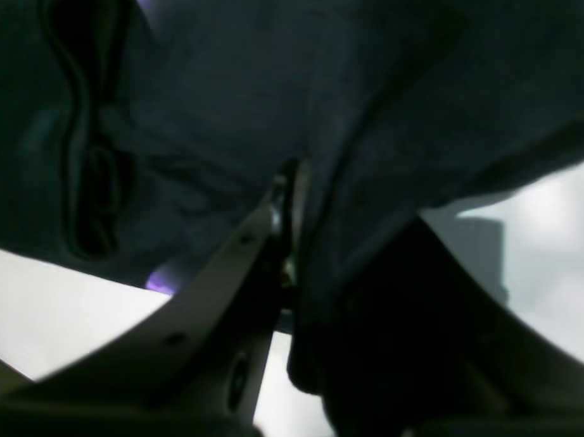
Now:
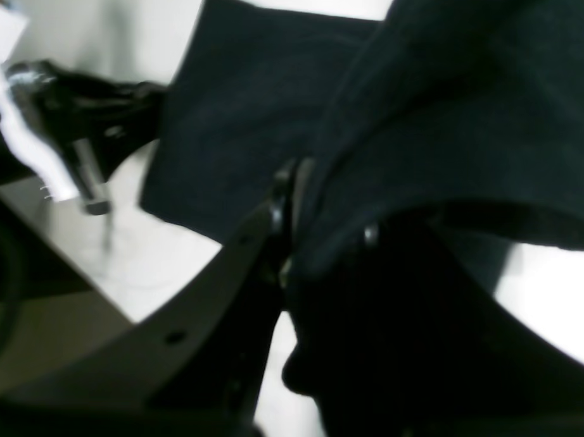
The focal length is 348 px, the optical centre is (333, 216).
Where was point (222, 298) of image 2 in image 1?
on the gripper
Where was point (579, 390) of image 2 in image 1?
on the gripper
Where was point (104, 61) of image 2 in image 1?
out of view
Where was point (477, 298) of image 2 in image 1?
on the gripper
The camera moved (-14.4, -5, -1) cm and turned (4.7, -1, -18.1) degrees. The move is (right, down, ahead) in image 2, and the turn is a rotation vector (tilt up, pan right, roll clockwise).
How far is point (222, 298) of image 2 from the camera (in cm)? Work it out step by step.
In image 1: it moves with the camera, so can't triangulate
Estimated depth ≈ 6.5 cm
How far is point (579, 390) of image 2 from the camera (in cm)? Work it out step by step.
In image 1: it moves with the camera, so can't triangulate
Estimated depth ≈ 4.8 cm
